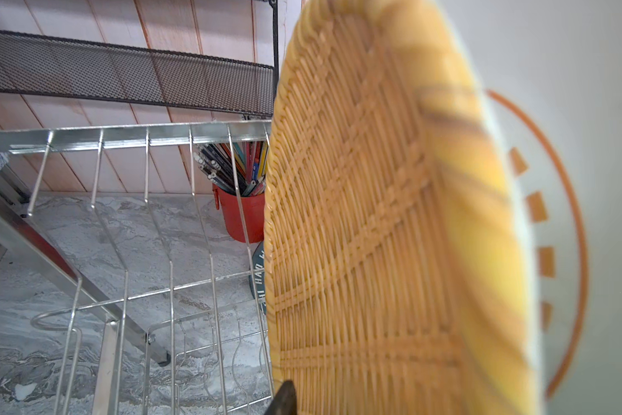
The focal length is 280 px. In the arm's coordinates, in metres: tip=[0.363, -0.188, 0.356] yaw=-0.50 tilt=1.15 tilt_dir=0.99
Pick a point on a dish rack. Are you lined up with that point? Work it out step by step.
Dish rack: pixel (126, 136)
Where the gripper would land if it went straight down: (329, 412)
Offset right in the image ≈ -0.130 m
Offset up in the image ≈ 0.132 m
Image right, in the arm's axes = (cos(yaw), sin(yaw)) = (cos(-0.50), sin(-0.50)) = (0.878, -0.479)
Image up, in the arm's axes = (-sin(yaw), cos(yaw)) = (0.479, 0.878)
Move = offset right × image right + offset up × image up = -0.130 × (0.878, -0.479) + 0.132 × (0.479, 0.878) = (-0.051, 0.178) m
New position = tip + move = (0.363, -0.188) + (-0.051, 0.178) = (0.312, -0.010) m
Distance to move = √((-0.051)² + 0.178²) = 0.185 m
Lined up (within 0.02 m)? 0.185 ≥ 0.02, so no
